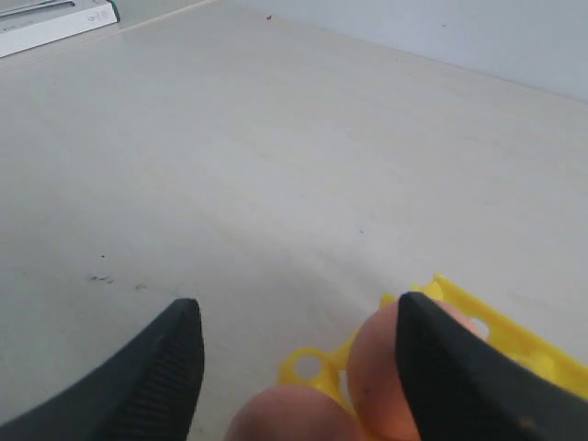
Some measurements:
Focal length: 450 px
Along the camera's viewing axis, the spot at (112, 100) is 42.6 centimetres out.
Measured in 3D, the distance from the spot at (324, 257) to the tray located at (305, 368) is 6.8 centimetres.
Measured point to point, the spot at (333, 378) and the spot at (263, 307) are 8.7 centimetres apart.
